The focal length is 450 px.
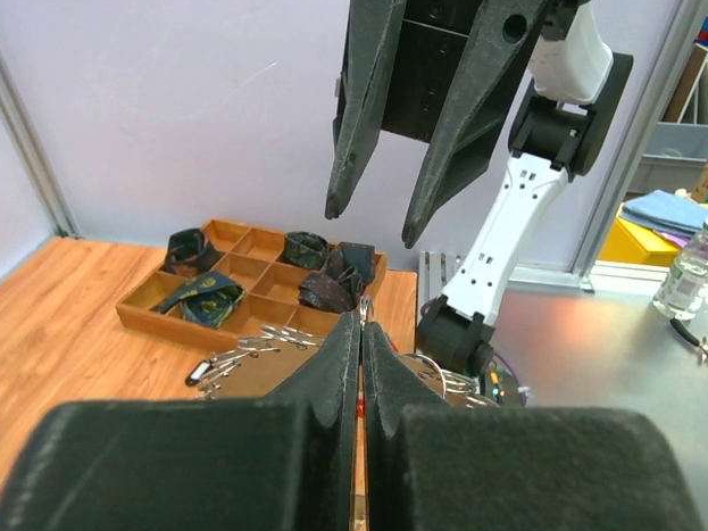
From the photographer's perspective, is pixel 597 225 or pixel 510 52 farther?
pixel 597 225

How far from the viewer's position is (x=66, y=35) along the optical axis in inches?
27.53

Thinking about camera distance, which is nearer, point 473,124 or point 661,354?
point 473,124

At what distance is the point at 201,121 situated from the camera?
0.754 meters

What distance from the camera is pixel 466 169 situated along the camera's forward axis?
0.191 metres

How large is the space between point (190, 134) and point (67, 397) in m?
0.451

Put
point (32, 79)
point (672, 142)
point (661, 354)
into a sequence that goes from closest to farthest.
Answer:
point (661, 354) < point (32, 79) < point (672, 142)

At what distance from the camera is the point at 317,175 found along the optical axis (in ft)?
2.579

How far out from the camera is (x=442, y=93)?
0.640 feet

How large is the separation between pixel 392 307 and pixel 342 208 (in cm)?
58.8

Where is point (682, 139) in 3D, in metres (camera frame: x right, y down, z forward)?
(1.512, -0.581, 1.998)

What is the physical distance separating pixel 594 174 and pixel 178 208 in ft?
2.458

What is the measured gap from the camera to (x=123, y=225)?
0.907 m

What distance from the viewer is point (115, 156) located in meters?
0.815

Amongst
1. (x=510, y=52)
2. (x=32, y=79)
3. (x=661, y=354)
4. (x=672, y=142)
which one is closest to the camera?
(x=510, y=52)

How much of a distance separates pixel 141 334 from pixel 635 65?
0.818 metres

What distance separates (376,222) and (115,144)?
1.610 ft

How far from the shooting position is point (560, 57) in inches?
14.17

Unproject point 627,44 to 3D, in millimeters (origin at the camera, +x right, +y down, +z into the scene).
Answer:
(376, -302, 599)

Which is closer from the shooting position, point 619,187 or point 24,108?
point 619,187

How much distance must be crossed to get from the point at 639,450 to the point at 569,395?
25.80 inches

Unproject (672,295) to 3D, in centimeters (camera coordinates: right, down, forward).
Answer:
(52.3, 4.9, 71.1)

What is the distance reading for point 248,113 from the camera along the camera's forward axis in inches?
28.94
